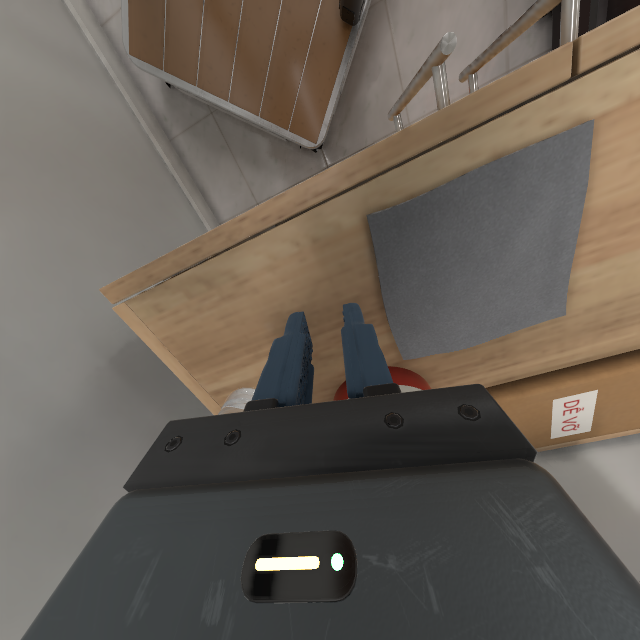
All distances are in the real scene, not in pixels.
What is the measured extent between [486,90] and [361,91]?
32.77 inches

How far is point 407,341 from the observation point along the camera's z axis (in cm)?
22.7

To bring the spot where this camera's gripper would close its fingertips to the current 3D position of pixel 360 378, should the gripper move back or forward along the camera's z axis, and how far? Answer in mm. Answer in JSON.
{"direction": "back", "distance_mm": 68}

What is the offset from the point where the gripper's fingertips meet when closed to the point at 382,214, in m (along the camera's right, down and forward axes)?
(0.043, -0.084, 0.019)

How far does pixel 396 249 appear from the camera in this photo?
0.610ft

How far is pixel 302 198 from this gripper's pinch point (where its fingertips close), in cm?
10.2

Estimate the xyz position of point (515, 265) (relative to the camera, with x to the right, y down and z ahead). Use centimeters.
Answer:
(16.3, -4.5, 18.9)

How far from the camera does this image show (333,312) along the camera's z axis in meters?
0.22

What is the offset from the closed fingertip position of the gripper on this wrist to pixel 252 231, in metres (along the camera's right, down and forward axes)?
(-0.061, -0.078, 0.035)

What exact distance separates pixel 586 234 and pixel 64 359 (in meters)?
0.65

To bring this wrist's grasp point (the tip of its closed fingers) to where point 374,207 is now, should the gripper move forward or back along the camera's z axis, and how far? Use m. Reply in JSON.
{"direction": "forward", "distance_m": 0.022}

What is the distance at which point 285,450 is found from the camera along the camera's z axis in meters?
0.06

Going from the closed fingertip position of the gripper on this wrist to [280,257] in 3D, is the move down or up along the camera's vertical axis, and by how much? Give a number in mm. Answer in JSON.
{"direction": "up", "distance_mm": 58}

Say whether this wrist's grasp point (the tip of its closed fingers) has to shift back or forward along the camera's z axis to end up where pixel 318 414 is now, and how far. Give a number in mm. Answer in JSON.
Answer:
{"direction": "back", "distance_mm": 91}

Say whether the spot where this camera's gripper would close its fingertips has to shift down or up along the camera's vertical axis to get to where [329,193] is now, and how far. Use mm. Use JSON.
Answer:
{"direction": "up", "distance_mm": 101}

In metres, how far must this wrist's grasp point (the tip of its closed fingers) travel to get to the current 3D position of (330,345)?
0.09

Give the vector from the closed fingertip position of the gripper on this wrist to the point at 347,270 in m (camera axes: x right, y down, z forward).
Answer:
(0.020, -0.048, 0.046)

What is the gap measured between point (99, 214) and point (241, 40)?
57.5 centimetres

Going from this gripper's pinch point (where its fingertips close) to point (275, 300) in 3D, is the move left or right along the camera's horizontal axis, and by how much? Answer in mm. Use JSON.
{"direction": "left", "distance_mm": 47}

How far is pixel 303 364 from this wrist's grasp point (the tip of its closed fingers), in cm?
4.0
